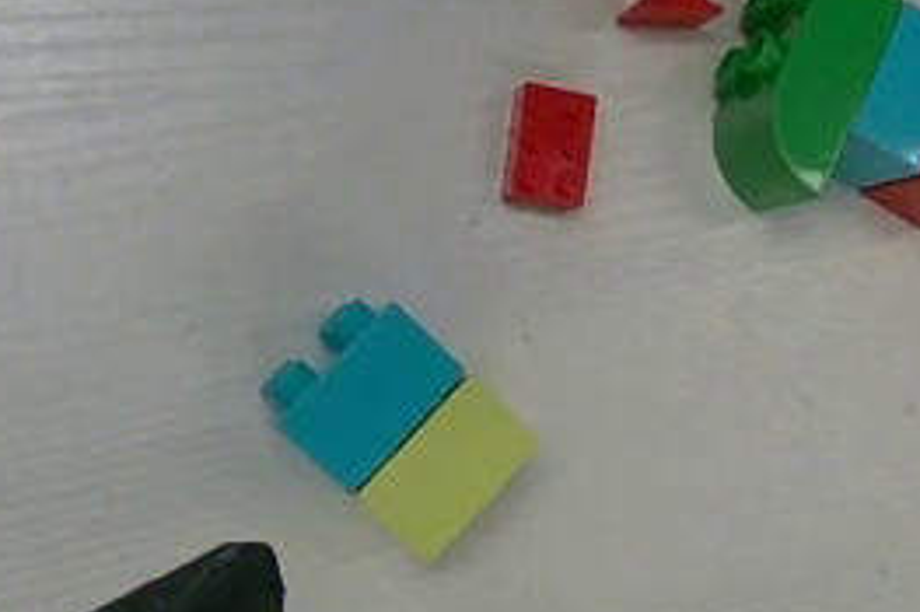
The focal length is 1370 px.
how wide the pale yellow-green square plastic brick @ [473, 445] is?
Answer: 2.0 centimeters
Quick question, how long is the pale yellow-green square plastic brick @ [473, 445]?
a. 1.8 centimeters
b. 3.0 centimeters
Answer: b.
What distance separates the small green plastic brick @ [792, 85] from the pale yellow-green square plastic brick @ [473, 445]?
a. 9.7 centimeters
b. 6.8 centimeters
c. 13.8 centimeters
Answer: a.
